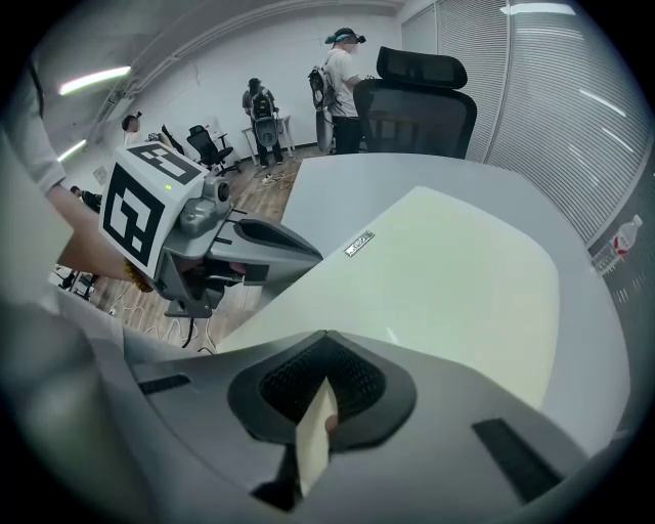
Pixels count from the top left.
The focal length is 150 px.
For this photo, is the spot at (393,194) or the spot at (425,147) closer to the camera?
The spot at (393,194).

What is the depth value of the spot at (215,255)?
101 mm.

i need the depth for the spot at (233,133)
2355 mm.

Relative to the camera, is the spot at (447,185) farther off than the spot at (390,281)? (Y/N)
Y.

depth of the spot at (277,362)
63 mm.

